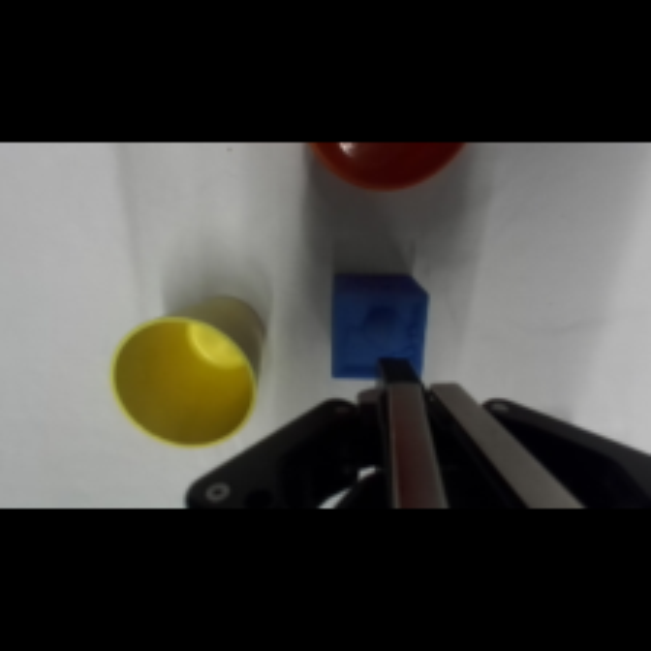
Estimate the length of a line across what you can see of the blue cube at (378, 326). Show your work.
Physical size ≈ 5.7 cm
Edges: (332, 326), (425, 326)
Size in pixels = 425 - 332 = 93 px
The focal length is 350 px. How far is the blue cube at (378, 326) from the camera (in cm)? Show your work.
Depth = focal length × physical size / size in pixels = 350 × 5.7 / 93 = 21.5 cm
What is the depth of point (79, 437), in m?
0.302
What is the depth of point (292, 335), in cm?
27.0
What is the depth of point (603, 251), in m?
0.249
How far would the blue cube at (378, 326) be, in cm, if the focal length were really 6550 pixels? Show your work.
Depth = focal length × physical size / size in pixels = 6550 × 5.7 / 93 = 401.5 cm
